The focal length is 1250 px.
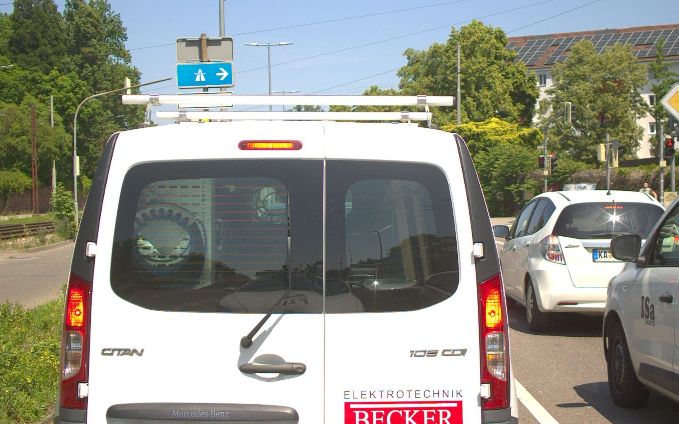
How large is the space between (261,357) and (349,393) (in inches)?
13.3

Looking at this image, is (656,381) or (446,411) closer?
(446,411)

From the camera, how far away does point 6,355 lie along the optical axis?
971 centimetres

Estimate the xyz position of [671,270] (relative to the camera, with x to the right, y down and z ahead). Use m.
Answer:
(2.13, 0.38, 8.01)

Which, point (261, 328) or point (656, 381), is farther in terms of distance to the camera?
point (656, 381)

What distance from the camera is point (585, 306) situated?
502 inches

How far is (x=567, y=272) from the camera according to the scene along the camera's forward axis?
503 inches

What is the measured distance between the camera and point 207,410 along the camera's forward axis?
14.5 feet

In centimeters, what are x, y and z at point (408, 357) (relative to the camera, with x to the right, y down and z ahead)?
(24, 51, 441)

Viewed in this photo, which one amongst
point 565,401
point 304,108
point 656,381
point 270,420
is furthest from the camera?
point 565,401

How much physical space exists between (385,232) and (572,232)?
919 centimetres

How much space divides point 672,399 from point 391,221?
367 centimetres

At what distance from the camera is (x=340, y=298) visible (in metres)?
4.35

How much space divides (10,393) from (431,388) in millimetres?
3844

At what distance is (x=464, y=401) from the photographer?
4.43 m

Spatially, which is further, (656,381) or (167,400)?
(656,381)

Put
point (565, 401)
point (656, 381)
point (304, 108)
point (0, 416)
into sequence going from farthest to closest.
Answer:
point (565, 401) > point (656, 381) > point (0, 416) > point (304, 108)

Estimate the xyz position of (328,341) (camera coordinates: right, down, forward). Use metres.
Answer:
(-0.04, 0.46, 4.41)

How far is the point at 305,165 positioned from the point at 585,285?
8.79 metres

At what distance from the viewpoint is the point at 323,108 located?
15.3 ft

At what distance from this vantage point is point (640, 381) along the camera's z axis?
851cm

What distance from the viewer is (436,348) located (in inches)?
174

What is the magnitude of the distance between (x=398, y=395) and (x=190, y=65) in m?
22.4
